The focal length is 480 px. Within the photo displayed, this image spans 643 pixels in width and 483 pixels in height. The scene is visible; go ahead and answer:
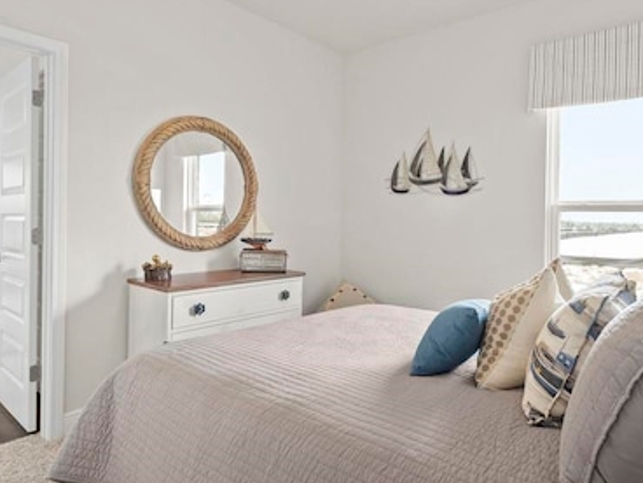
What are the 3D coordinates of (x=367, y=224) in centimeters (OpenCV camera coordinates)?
(40, -14, 398)

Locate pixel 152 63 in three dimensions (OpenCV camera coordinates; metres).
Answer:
(-0.97, -1.05, 2.94)

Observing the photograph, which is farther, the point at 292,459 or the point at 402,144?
the point at 402,144

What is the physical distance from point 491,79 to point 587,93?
0.67m

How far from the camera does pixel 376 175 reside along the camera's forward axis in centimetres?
390

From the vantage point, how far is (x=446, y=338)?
1.45 metres

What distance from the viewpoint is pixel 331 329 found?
200cm

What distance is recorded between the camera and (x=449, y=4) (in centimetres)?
307

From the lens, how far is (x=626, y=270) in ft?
8.81

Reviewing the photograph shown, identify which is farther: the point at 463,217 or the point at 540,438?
the point at 463,217

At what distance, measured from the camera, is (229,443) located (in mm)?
1255

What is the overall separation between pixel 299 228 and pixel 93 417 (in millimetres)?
2360

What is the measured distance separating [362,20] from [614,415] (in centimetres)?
329

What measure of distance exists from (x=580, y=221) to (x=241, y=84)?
96.3 inches

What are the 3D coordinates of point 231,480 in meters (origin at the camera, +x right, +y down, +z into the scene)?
(-0.21, 0.57, 1.22)

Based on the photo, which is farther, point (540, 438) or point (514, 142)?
point (514, 142)

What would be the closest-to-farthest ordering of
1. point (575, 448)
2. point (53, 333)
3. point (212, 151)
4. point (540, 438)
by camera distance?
point (575, 448), point (540, 438), point (53, 333), point (212, 151)

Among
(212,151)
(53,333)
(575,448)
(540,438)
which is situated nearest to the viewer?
(575,448)

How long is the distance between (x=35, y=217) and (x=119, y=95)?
2.60 feet

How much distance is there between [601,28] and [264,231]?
8.22 feet

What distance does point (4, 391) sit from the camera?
3101 mm

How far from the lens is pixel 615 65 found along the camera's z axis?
2595mm

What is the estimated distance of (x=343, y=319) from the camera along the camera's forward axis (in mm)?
2177
